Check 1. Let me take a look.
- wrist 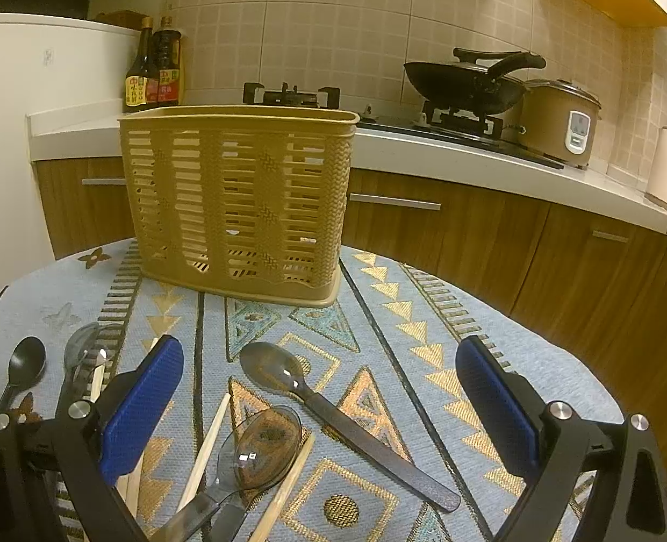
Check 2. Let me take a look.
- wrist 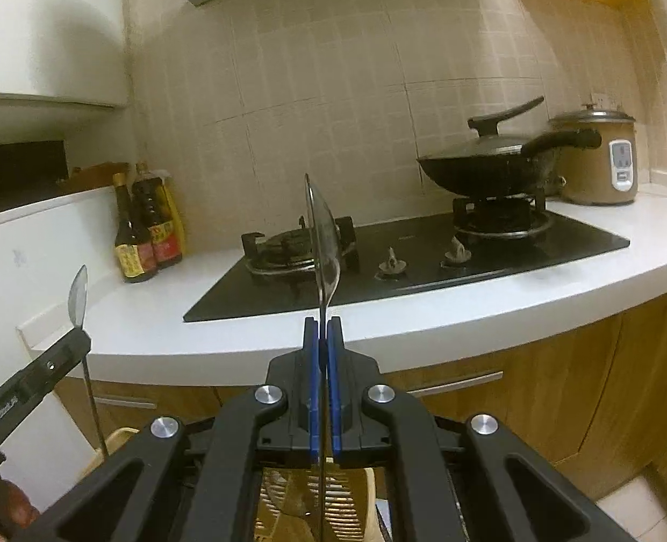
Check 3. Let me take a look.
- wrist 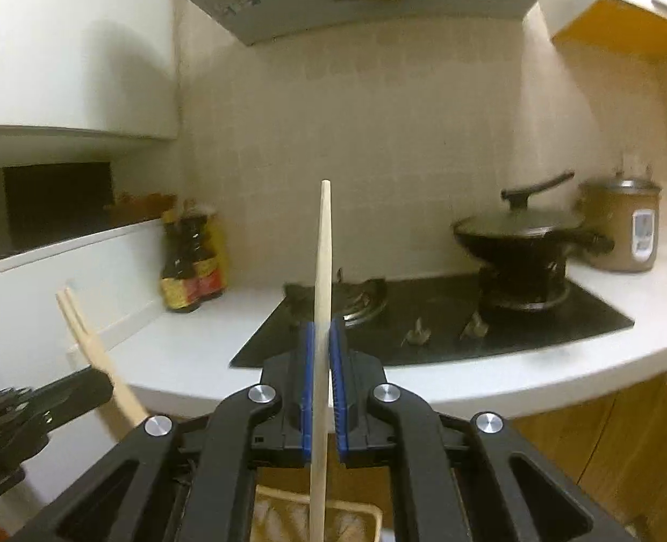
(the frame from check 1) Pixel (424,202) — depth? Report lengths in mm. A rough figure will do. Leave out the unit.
473
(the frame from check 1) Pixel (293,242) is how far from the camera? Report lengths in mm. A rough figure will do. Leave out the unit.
235
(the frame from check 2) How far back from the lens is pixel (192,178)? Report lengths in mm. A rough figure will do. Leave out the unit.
851
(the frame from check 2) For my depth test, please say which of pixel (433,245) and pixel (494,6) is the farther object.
pixel (494,6)
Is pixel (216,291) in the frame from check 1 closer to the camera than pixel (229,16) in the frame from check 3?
yes
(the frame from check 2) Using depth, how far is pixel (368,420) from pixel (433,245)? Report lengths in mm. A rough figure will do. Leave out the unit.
507
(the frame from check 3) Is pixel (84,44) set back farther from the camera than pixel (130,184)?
no
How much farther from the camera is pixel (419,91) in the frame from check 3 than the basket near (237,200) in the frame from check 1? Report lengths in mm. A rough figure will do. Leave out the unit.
567
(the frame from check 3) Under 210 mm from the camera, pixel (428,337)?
no
